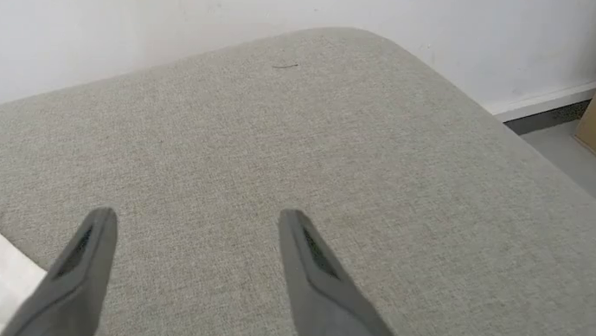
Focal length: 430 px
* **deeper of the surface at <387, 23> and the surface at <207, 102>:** the surface at <387, 23>
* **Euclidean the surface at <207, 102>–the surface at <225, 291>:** 167 mm
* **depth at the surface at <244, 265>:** 211 mm
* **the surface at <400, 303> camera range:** 206 mm
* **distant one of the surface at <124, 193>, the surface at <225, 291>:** the surface at <124, 193>
